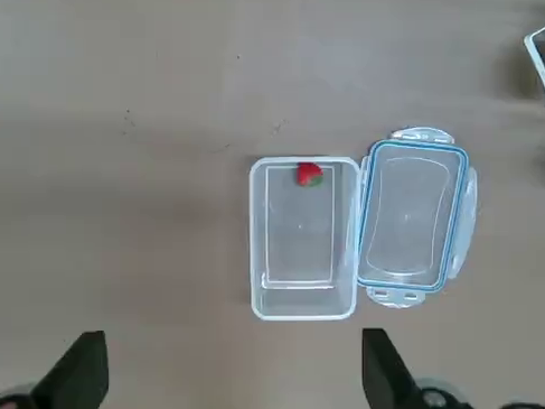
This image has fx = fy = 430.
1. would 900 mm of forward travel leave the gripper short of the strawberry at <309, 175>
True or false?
false
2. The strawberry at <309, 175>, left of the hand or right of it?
right
